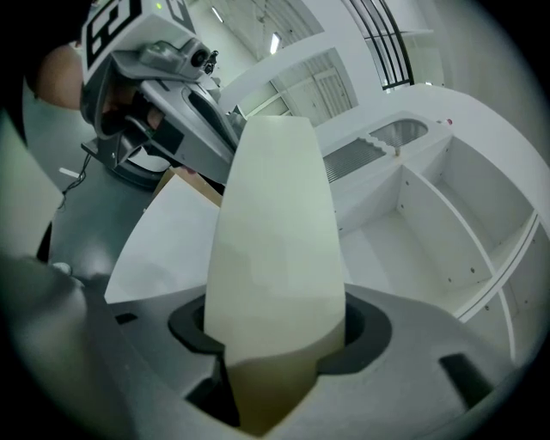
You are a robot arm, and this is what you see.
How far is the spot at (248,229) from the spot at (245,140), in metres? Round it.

0.08 m

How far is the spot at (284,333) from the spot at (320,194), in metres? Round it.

0.07 m

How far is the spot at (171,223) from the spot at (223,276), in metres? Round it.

0.56 m

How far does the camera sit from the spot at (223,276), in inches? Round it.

2 in

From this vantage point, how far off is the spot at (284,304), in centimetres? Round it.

5 cm

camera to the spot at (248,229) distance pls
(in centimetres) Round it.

7 cm

